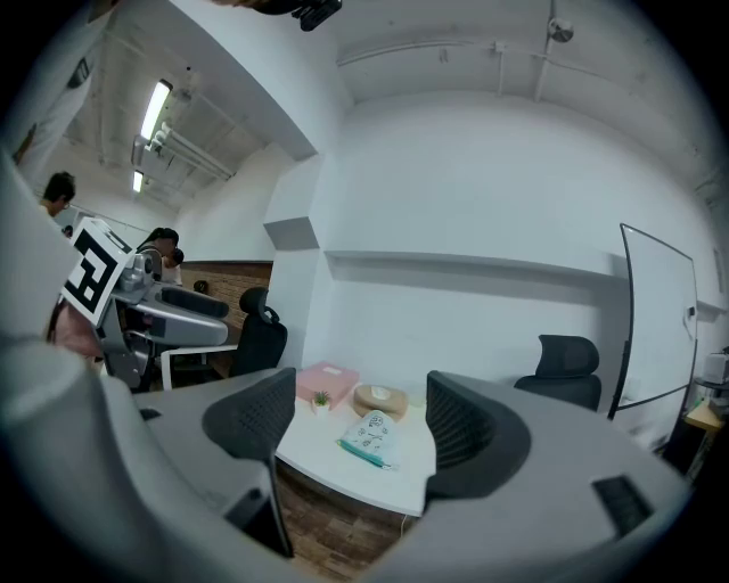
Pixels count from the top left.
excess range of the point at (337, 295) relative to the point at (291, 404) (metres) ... 1.032
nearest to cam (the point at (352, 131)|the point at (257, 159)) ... point at (352, 131)
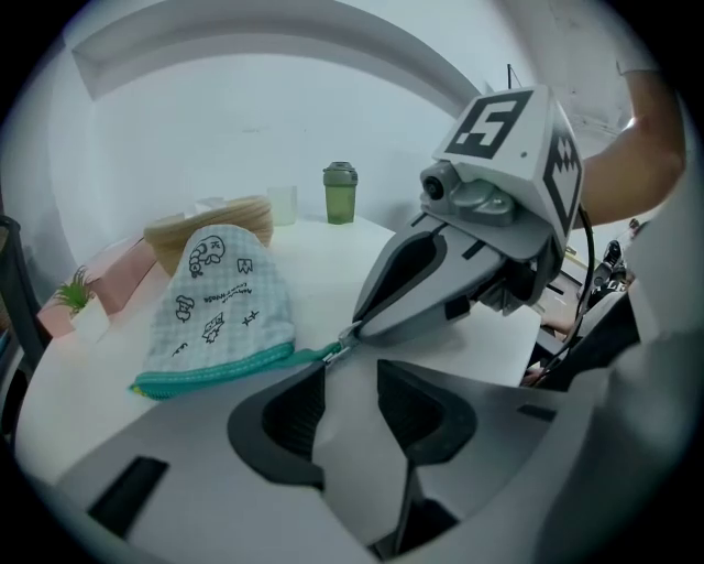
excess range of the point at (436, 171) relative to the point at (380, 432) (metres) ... 0.030
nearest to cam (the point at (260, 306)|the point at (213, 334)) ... point at (213, 334)
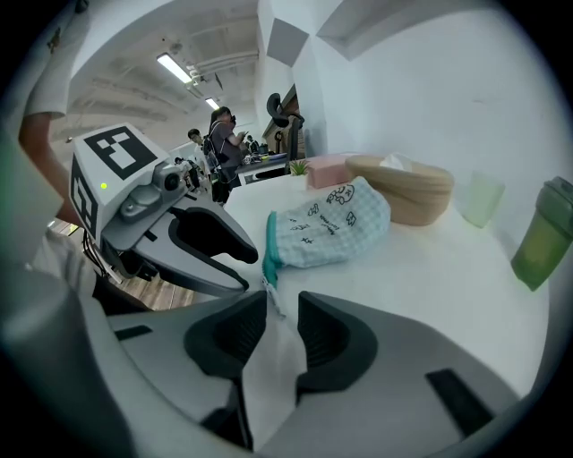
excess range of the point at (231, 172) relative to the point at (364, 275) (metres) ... 1.285
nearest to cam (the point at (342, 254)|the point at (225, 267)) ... point at (225, 267)
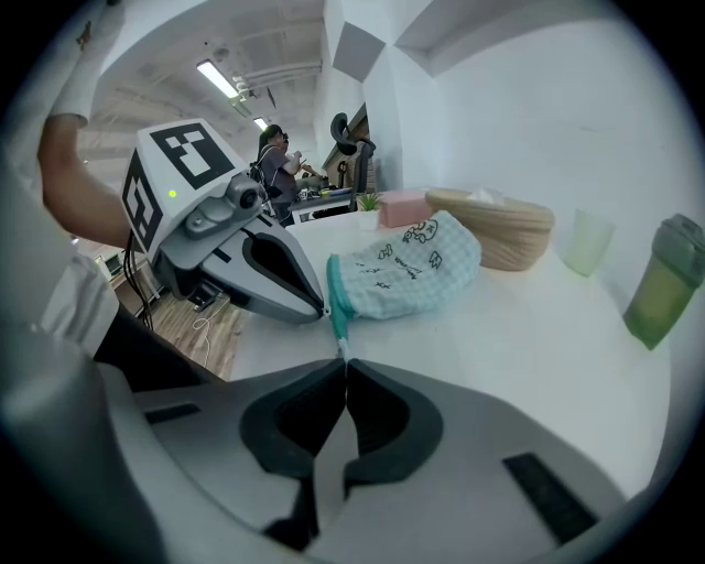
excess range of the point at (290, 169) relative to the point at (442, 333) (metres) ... 1.143
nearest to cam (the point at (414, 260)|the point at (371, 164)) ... point at (414, 260)
